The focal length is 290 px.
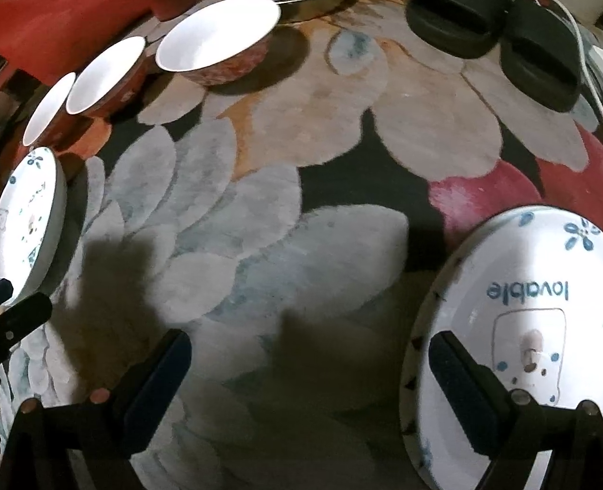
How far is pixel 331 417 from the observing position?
157mm

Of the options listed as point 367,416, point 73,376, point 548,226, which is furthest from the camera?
point 73,376

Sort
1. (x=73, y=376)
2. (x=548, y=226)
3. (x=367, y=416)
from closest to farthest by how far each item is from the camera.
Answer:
(x=548, y=226) → (x=367, y=416) → (x=73, y=376)

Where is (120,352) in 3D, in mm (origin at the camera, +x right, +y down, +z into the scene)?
(-145, 84, 189)

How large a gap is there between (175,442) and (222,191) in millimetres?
192

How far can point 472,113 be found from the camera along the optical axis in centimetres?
19.1

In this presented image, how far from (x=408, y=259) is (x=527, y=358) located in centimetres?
10.3

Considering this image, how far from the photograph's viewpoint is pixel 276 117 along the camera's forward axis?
215mm

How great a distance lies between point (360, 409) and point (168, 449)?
14.8 centimetres

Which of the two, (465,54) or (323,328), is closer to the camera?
(323,328)

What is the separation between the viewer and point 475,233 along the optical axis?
138mm

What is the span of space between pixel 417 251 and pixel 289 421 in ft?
0.442

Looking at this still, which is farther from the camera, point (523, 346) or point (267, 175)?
point (267, 175)

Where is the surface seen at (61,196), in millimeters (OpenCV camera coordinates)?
(-233, -50, 211)

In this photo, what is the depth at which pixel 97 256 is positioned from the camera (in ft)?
0.704

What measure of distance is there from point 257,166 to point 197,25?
17.3 centimetres

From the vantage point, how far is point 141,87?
10.26 inches

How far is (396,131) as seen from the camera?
0.197m

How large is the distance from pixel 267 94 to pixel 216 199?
10.1 cm

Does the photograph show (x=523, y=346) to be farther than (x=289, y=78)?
No

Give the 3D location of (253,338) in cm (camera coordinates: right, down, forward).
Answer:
(-3.1, 5.9, 17.7)

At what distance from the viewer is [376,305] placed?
0.170 meters

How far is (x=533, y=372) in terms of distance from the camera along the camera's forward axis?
126 millimetres
